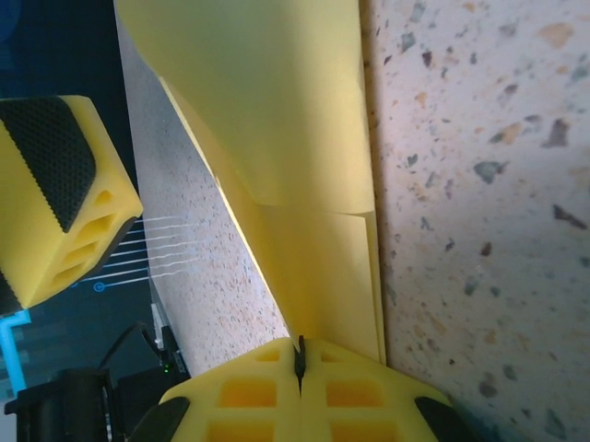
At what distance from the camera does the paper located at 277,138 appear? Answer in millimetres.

92 mm

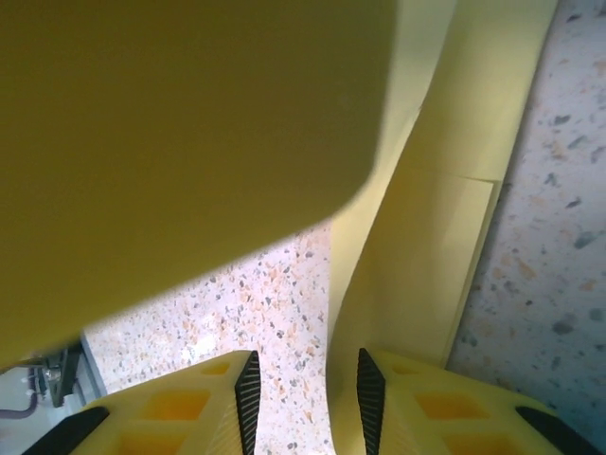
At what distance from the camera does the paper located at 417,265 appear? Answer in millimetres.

91 mm

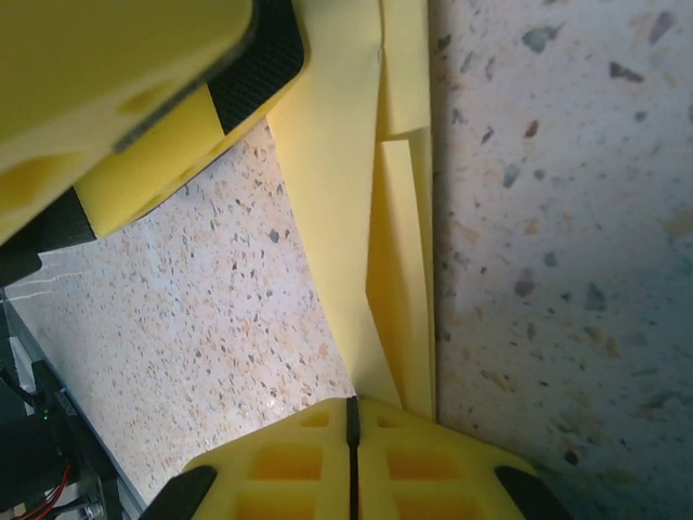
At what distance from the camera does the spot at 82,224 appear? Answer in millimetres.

93 mm

